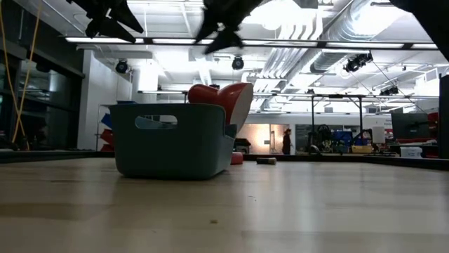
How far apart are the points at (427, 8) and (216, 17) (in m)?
0.39
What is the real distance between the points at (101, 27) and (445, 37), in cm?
67.9
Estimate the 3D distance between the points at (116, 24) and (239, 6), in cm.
29.0
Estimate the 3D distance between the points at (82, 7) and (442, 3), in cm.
67.8
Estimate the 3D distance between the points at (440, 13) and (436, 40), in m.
0.05
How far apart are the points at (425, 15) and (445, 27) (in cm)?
4.0
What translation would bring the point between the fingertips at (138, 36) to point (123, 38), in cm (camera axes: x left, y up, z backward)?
3.7, -0.5, -0.1
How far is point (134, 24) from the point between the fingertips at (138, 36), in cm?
3.7
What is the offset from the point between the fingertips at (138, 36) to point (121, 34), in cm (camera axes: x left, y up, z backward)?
4.0, 0.2, 0.4
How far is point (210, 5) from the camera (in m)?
0.45
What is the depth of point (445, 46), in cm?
40.6
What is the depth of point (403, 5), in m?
0.44
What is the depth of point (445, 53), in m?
0.41
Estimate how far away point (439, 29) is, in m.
0.40
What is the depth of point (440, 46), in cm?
41.5
